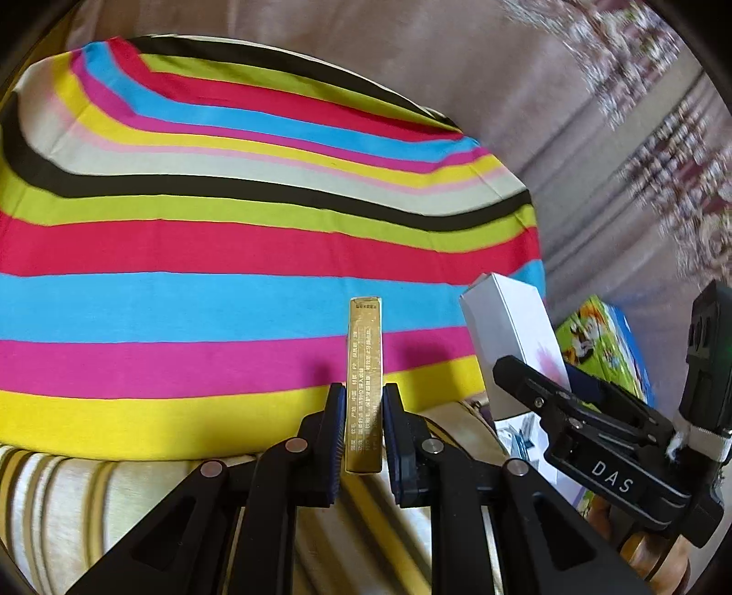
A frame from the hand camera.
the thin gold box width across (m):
0.016
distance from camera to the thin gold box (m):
0.121
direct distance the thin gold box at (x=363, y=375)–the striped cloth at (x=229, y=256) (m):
0.187
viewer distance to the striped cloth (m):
0.237
